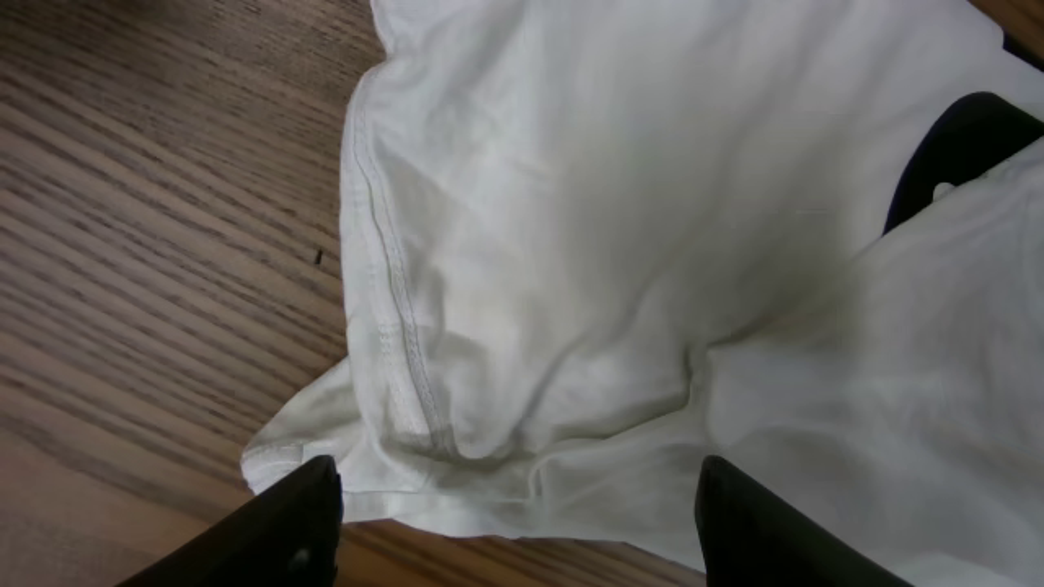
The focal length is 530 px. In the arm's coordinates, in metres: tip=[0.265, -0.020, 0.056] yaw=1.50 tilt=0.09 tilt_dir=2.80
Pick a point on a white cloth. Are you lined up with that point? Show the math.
White cloth: at (625, 160)
Going straight down, the gripper lands at: (515, 328)
Gap right in the picture ≈ 0.029 m
Gap up in the picture ≈ 0.048 m
Picture right, in the arm's axes = (cos(yaw), sin(yaw)) = (cos(1.50), sin(1.50)) = (0.071, 0.997)
Picture up, in the arm's axes = (-sin(yaw), cos(yaw)) = (-0.997, 0.071)
Move = gap right * picture right + gap up * picture up = 0.029 * (0.071, 0.997) + 0.048 * (-0.997, 0.071) = (-0.046, 0.032) m
New position = tip + move = (0.265, -0.020) + (-0.046, 0.032) = (0.219, 0.012) m
Distance to move = sqrt((-0.046)^2 + 0.032^2) = 0.056 m
Lined up (within 0.02 m)? 0.056 >= 0.02, so no
